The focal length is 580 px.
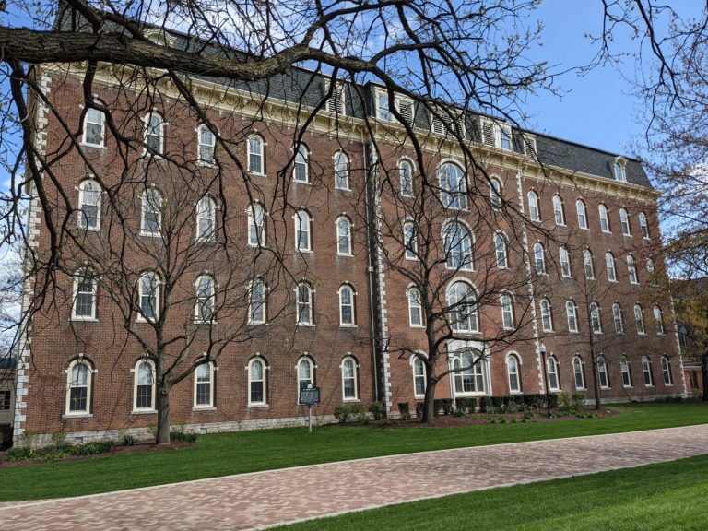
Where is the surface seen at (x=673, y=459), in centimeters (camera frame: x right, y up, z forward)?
(656, -398, 1196)

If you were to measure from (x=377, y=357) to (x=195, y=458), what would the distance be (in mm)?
13543

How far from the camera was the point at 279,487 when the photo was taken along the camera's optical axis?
1048cm

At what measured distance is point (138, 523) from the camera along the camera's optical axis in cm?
807

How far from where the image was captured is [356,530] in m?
6.99

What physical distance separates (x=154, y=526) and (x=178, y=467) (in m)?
6.06

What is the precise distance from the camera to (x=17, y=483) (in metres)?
12.5

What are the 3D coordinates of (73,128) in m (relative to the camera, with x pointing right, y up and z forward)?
(-10.04, 4.89, 20.83)

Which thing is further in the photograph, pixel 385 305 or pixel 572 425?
pixel 385 305

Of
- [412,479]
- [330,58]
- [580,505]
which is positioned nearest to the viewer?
[330,58]

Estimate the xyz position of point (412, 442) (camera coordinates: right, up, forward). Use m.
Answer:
(1.74, -5.26, 17.27)

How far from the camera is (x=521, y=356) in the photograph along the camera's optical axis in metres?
32.5

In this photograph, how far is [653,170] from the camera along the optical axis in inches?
732

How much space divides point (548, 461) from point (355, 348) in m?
15.4

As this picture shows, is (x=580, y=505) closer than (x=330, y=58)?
No

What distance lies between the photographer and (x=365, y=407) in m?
26.5

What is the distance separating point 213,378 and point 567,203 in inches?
1009

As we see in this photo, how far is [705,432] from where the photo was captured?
17672 millimetres

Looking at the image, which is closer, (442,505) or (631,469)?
(442,505)

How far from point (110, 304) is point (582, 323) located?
27.6 meters

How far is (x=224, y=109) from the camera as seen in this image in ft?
82.6

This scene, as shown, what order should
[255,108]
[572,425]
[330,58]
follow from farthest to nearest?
[255,108], [572,425], [330,58]

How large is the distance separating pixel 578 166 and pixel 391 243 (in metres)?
16.9
